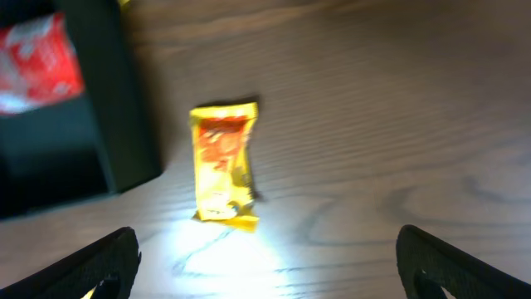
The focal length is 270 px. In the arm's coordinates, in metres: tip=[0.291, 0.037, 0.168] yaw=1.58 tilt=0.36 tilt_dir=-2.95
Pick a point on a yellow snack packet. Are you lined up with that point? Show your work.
Yellow snack packet: at (221, 124)
Going straight down, the gripper lands at: (275, 169)
Error right in the image ~ -0.050 m
Error up in the image ~ 0.045 m
Image right, in the arm's axes = (cos(yaw), sin(yaw)) = (cos(1.58), sin(1.58)) = (-0.009, 1.000)
Image up, in the arm's axes = (-sin(yaw), cos(yaw)) = (-1.000, -0.009)
Move = error right * image right + error up * image up = -0.050 * (-0.009, 1.000) + 0.045 * (-1.000, -0.009) = (-0.045, -0.050) m
Target = tip + move = (0.291, 0.037) + (-0.045, -0.050) = (0.246, -0.013) m
Length of the move = sqrt((-0.045)**2 + (-0.050)**2) = 0.067 m
Lined up (within 0.02 m)? 0.067 >= 0.02, so no
